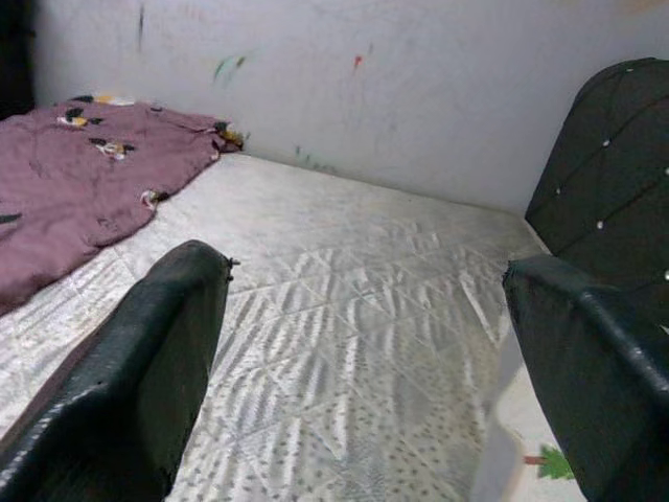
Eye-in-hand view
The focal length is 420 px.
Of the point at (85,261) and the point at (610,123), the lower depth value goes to the point at (85,261).
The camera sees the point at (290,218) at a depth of 110.6 cm.
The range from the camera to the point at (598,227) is 104.7 cm.
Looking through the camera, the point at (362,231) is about 111.3 cm away.
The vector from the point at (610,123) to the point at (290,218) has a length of 85.2 cm.
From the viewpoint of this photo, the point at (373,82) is 135.1 cm away.
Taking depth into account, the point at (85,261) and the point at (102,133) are 65.5 cm apart.
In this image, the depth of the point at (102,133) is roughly 127.1 cm.
